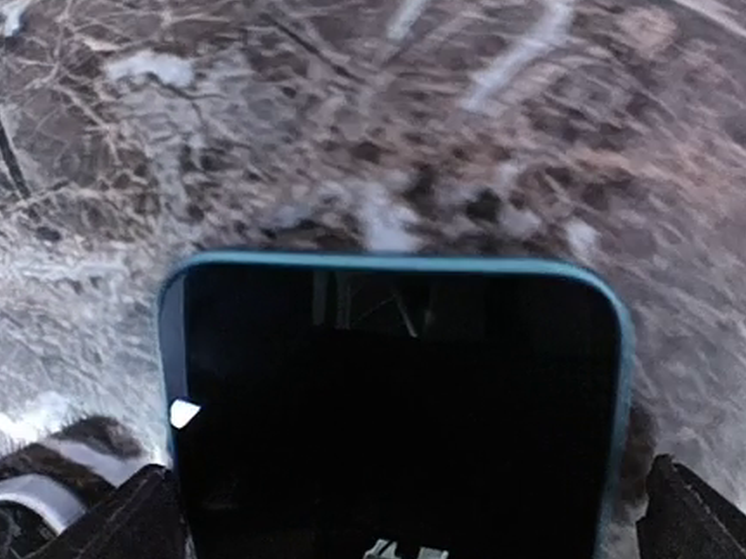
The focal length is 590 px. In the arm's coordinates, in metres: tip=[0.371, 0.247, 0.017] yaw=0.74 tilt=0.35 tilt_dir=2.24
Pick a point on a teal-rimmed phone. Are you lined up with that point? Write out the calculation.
Teal-rimmed phone: at (398, 428)
Going straight down, the gripper lands at: (413, 496)
Gap right in the picture ≈ -0.003 m
Gap up in the picture ≈ 0.013 m
Picture right, in the arm's axes = (cos(yaw), sin(yaw)) = (cos(0.74), sin(0.74)) = (0.738, 0.674)
Picture up, in the arm's axes = (-sin(yaw), cos(yaw)) = (-0.674, 0.738)
Move = gap right × picture right + gap up × picture up = -0.003 × (0.738, 0.674) + 0.013 × (-0.674, 0.738) = (-0.011, 0.008) m
Goal = tip + move = (0.371, 0.247) + (-0.011, 0.008) = (0.360, 0.255) m
Length of the move = √((-0.011)² + 0.008²) = 0.014 m
Lined up (within 0.02 m)? 0.014 < 0.02, so yes
